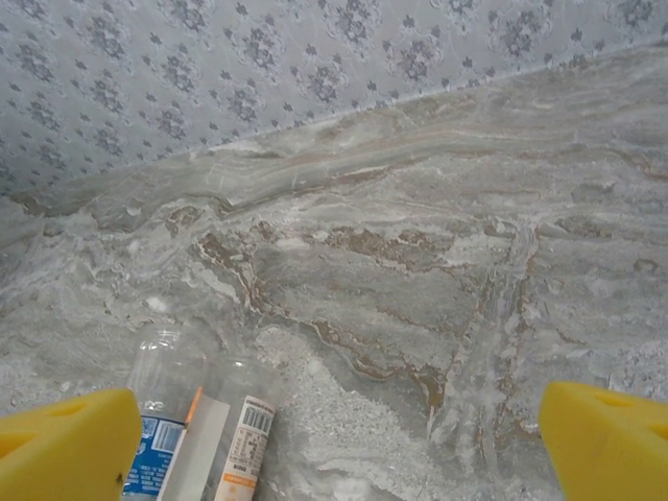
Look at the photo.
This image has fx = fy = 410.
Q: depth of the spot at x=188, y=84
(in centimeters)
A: 52.5 centimeters
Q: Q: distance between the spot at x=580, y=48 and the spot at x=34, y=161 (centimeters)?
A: 79.5 centimeters
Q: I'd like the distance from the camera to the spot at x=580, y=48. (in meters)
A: 0.456 meters
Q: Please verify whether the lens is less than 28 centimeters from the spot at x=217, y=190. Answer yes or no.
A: No
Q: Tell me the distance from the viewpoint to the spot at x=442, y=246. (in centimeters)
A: 35.6 centimeters
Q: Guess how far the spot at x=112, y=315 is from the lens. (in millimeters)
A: 437 millimeters
